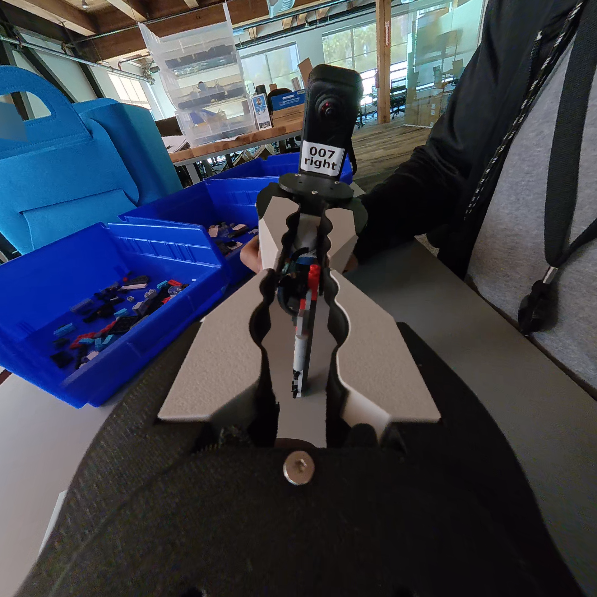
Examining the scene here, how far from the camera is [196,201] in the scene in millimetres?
578

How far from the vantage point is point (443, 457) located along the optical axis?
55 millimetres

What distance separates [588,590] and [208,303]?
0.360 m

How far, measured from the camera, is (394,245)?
1.251ft

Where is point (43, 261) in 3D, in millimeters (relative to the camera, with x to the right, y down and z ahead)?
(-398, -57, 390)

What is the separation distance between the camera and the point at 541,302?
19.9 cm

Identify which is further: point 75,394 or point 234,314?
point 75,394

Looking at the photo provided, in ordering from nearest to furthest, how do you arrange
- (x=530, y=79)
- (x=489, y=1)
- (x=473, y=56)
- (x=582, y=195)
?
(x=582, y=195)
(x=530, y=79)
(x=489, y=1)
(x=473, y=56)

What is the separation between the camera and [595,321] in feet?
0.538

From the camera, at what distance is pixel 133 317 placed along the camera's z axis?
1.176 ft

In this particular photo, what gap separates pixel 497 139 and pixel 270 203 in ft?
0.784

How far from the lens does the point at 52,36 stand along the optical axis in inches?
185.56

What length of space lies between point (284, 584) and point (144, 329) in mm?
271

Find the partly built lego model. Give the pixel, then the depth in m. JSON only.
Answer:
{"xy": [305, 326], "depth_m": 0.156}

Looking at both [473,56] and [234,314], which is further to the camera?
[473,56]

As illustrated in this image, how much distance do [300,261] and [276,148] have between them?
3572mm

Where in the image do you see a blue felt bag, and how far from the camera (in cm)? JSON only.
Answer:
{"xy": [64, 155], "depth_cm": 43.5}

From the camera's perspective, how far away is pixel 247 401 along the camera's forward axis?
69mm

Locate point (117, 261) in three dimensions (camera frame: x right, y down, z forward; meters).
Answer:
(-0.342, -0.070, 0.472)

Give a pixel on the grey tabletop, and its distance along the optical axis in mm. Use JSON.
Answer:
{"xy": [484, 371], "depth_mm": 204}
